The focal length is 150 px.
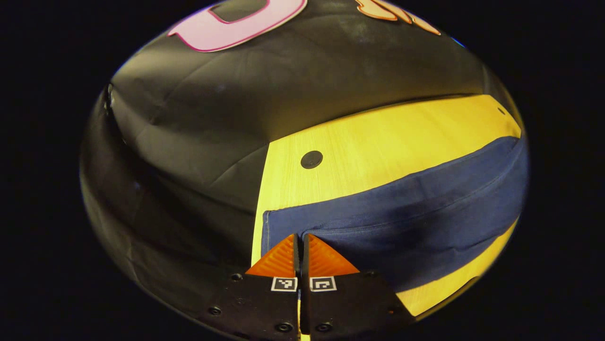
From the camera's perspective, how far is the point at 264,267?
7.4cm

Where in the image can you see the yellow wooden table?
(378, 142)

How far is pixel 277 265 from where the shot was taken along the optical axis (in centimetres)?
7.8

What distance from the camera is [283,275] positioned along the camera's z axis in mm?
67
